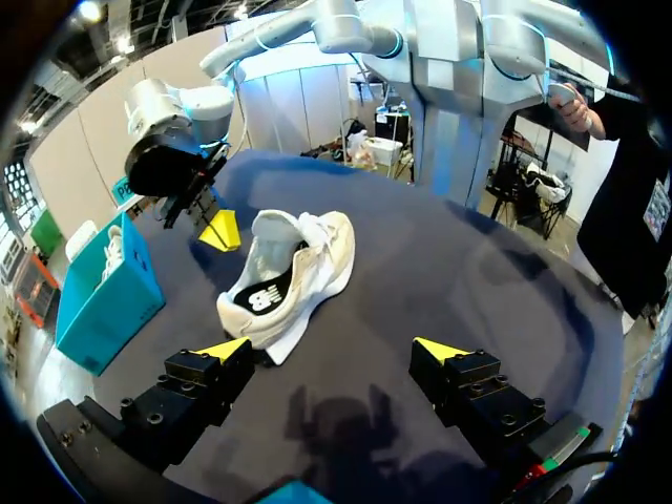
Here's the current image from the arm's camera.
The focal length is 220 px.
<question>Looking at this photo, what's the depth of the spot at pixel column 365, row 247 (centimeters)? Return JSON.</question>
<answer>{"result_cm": 42.0}</answer>
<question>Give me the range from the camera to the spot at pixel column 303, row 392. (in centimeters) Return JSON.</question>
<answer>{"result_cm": 25.2}</answer>
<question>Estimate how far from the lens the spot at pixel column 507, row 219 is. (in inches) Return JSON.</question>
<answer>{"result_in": 62.9}</answer>
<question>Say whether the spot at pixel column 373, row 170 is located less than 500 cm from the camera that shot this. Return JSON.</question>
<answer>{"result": true}</answer>
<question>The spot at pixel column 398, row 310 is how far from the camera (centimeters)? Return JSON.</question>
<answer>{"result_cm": 32.4}</answer>
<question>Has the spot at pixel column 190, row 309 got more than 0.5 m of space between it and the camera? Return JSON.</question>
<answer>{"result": false}</answer>
